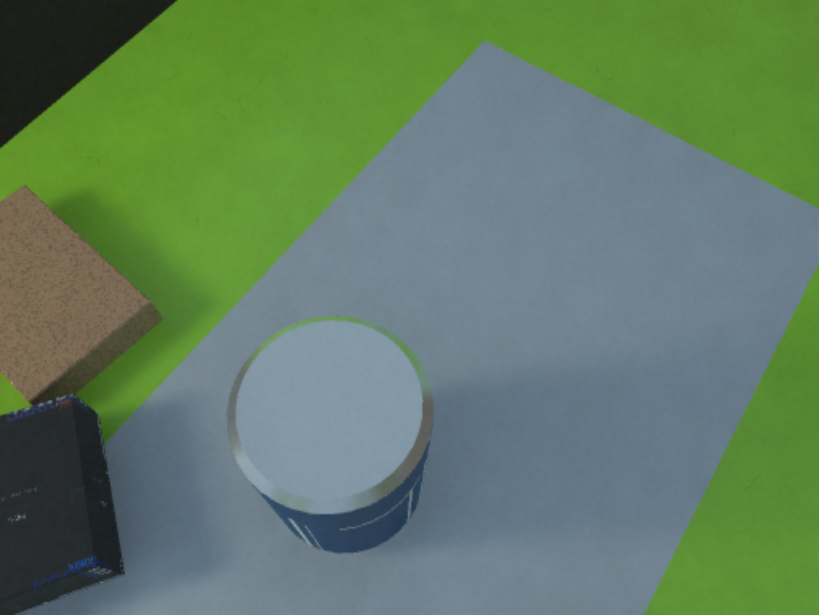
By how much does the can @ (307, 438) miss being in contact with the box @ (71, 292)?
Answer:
3.9 inches
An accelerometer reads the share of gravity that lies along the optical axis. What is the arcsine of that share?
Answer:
63°
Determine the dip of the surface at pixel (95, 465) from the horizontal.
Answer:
90°
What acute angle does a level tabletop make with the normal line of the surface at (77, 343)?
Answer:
90°
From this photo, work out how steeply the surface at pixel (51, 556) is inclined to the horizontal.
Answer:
0°
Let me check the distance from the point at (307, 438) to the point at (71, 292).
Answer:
7.7 inches
